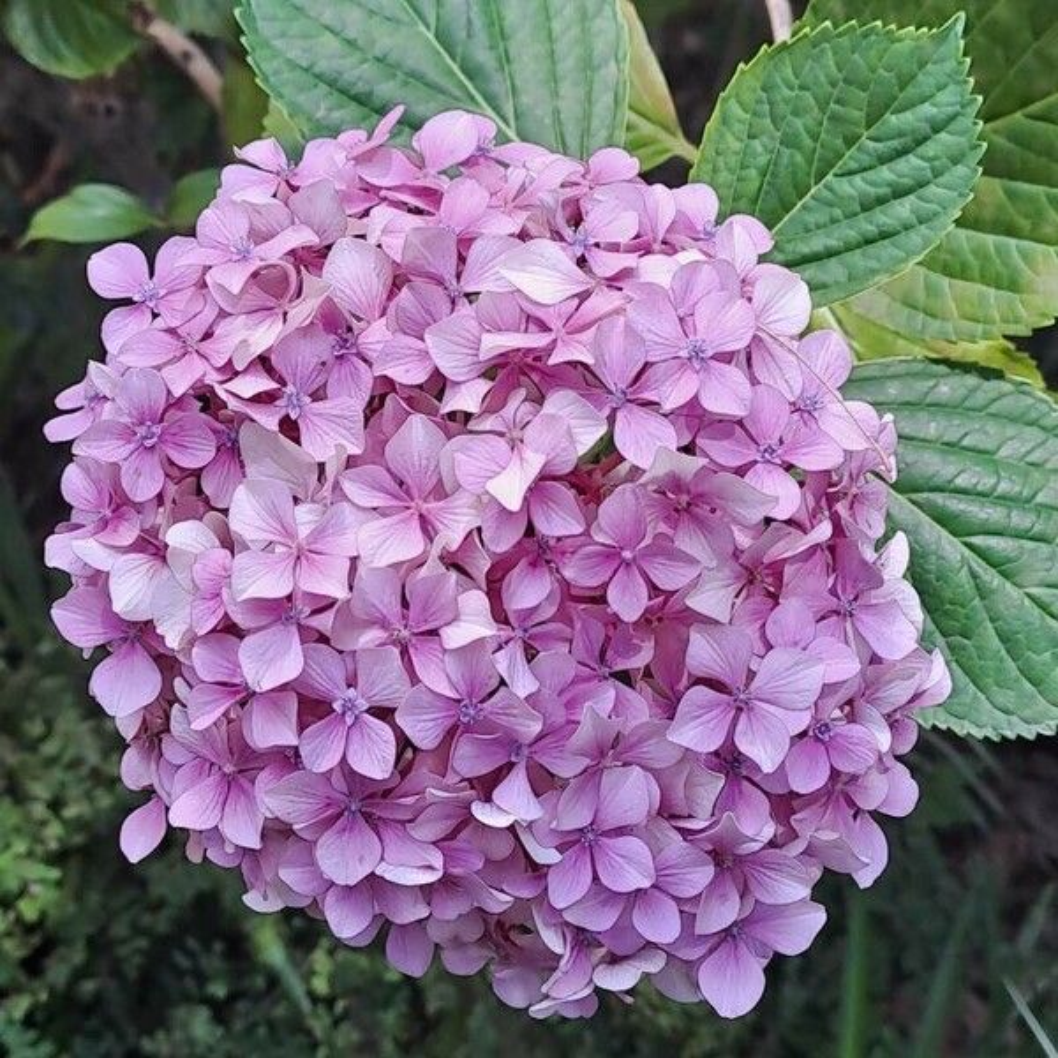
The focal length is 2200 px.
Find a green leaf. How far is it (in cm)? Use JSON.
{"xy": [847, 149], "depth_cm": 48.7}
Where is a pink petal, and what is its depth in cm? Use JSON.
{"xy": [543, 272], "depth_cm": 42.0}
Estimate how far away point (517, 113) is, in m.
0.522
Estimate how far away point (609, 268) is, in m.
0.430
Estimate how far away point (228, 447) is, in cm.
42.9
